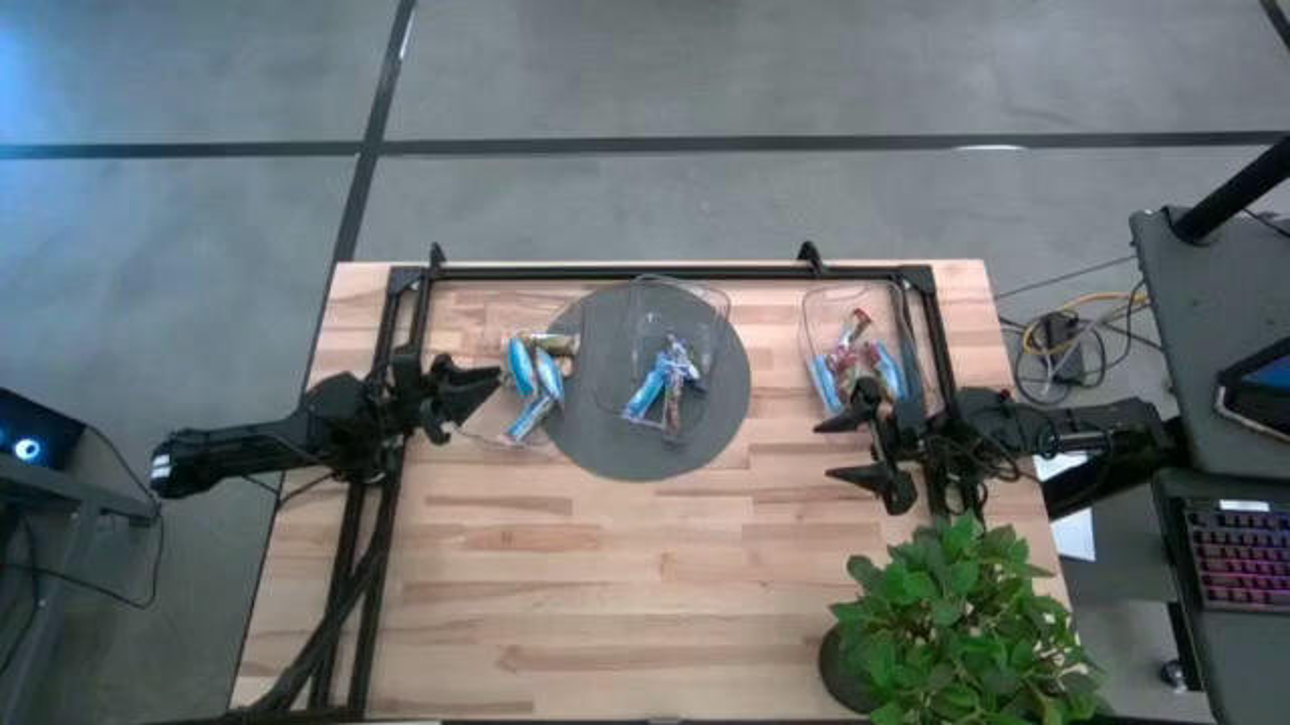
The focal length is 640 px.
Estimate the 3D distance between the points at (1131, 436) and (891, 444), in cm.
33.1
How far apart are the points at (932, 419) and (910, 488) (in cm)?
11.4
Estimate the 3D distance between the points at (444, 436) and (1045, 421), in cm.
78.8
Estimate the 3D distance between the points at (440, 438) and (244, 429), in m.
0.284
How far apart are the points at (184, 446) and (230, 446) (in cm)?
6.0
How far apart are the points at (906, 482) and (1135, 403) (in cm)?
35.9
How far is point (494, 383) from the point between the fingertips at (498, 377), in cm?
2.4
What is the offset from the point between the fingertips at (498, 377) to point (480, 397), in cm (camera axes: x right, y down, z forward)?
-1.8, 2.6, -2.6
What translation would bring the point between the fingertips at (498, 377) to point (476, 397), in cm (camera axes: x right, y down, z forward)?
-2.3, 2.6, -2.9
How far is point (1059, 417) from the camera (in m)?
0.861
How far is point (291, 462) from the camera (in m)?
0.907
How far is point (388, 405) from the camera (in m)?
0.842
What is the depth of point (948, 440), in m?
0.841
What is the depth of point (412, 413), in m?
0.848
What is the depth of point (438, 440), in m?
0.799
